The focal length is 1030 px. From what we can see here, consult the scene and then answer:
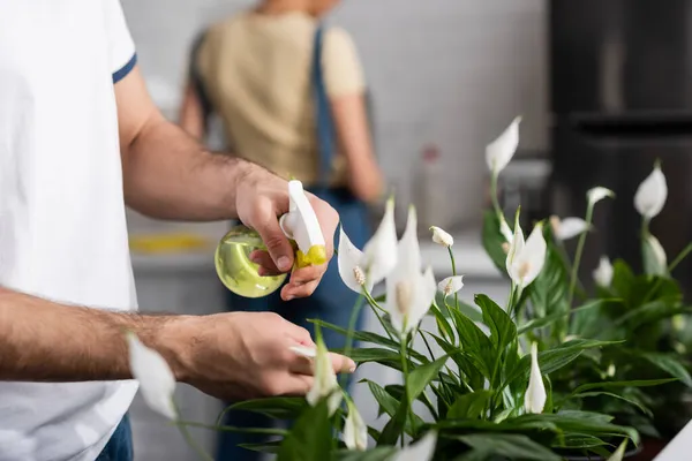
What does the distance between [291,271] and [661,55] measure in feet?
6.05

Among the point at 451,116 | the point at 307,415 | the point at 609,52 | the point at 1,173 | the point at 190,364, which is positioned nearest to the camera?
the point at 307,415

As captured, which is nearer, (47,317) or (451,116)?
(47,317)

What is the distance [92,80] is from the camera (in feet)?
3.73

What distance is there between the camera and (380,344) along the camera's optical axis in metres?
0.82

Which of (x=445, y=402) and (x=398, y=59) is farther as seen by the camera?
(x=398, y=59)

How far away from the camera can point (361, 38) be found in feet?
10.6

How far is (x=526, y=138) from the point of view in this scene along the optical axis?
3.13m

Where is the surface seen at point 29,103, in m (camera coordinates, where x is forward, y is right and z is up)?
(1.06, -0.32, 0.13)

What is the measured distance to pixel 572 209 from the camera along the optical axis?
2.56m

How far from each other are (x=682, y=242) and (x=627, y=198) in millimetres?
168

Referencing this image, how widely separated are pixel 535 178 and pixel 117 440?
1939 millimetres

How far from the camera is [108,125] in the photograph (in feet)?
3.77

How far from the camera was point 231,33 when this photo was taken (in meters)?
2.53

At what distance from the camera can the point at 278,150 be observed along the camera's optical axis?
8.32ft

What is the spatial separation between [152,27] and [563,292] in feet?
8.24

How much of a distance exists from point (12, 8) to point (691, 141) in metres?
1.83

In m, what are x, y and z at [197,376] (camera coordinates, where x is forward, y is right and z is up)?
(0.72, -0.10, -0.10)

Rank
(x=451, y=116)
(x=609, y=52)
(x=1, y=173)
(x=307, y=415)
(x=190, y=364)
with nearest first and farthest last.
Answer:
(x=307, y=415)
(x=190, y=364)
(x=1, y=173)
(x=609, y=52)
(x=451, y=116)

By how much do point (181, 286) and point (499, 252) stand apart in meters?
1.81

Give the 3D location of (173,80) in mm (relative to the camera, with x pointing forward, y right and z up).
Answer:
(3359, -561, 489)

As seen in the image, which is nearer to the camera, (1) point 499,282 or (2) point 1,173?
(2) point 1,173

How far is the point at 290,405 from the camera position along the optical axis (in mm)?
727
